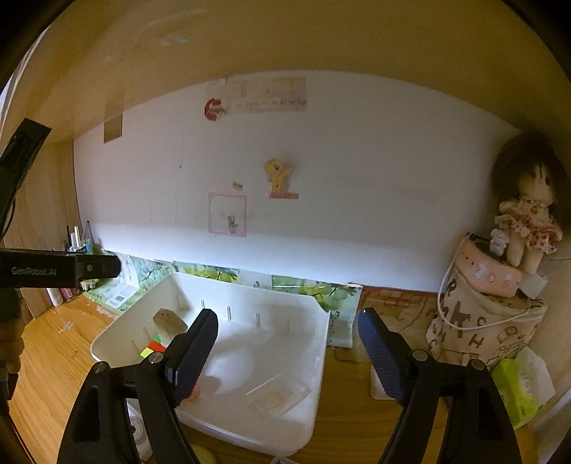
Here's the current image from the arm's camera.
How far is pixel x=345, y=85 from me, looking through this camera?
23.8 centimetres.
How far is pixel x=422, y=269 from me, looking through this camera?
32.5 centimetres.
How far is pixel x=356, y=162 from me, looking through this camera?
28.3 centimetres.
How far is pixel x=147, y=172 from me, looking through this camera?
34.8 centimetres.
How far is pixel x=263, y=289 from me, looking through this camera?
36.2 centimetres.
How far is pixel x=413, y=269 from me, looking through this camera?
32.8 centimetres.
